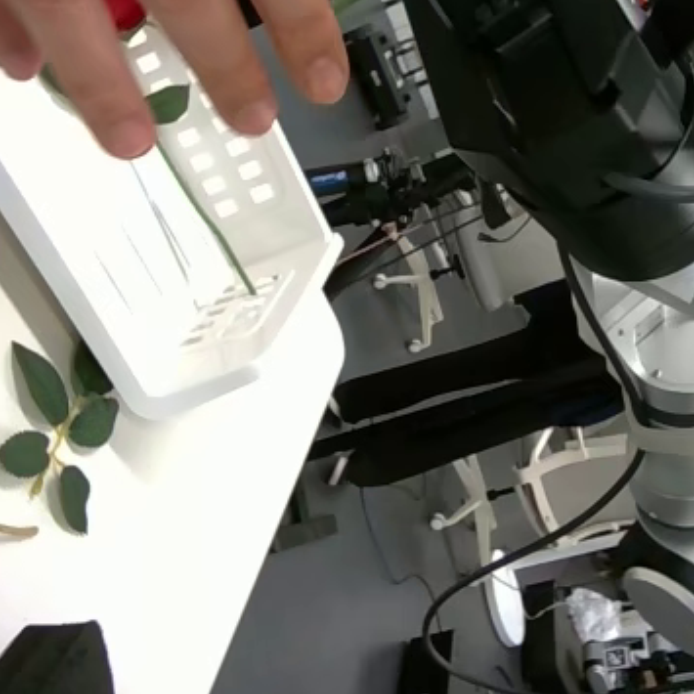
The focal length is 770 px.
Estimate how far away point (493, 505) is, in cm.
368.6
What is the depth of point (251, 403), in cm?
73.6
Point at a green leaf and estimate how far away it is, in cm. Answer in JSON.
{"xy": [43, 380], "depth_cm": 49.4}
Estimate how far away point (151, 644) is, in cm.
51.5
